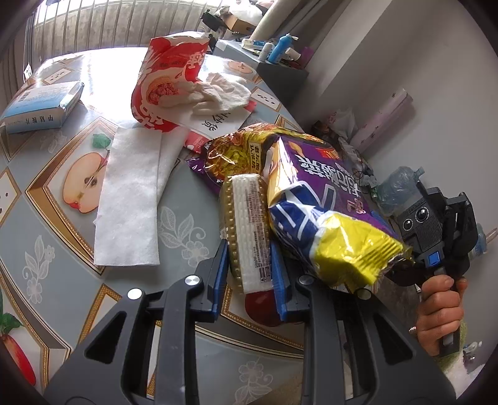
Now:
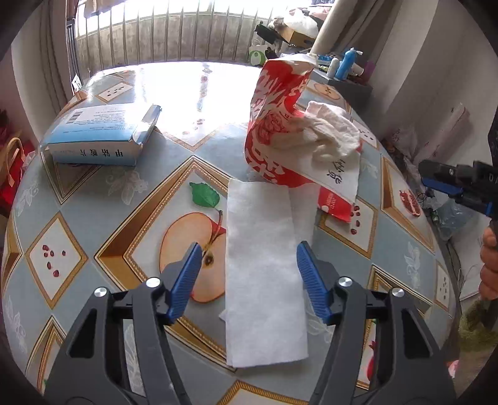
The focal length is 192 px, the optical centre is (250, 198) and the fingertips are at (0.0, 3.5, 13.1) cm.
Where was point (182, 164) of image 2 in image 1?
[91, 123]
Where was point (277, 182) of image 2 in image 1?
[154, 129]
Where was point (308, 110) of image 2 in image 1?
[206, 79]
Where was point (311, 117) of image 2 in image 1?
[203, 83]
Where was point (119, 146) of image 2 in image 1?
[50, 112]
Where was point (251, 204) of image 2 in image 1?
[130, 143]
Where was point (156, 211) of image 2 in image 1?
[68, 154]
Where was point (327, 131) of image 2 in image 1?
[214, 92]
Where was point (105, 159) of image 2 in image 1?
[42, 124]
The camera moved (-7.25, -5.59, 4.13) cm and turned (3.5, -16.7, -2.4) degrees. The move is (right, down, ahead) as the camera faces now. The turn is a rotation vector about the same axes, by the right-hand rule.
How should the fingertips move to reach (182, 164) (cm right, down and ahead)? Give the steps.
In image 1: (91, 123)
Lens distortion: too large to triangulate
Depth by eye ≈ 17.6 cm
Right of the camera ≈ -6.5 cm
Down from the camera ≈ -3.3 cm
Offset = (right, down, depth) - fingertips = (-6.5, -3.3, 17.6) - (0.0, 3.5, 13.1) = (-6.5, -6.8, 4.5) cm
Between the fingers? no
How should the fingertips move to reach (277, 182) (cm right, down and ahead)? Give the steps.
In image 1: (154, 129)
Lens distortion: too large to triangulate
Depth by eye ≈ 18.2 cm
Right of the camera = (x - centre x) · depth / focal length = (277 - 250) · 18.2 / 192 = 2.6 cm
Down from the camera = (y - centre y) · depth / focal length = (182 - 198) · 18.2 / 192 = -1.5 cm
Offset = (right, down, depth) - fingertips = (2.6, -1.5, 18.2) - (0.0, 3.5, 13.1) = (2.6, -5.0, 5.1) cm
Between the fingers? no
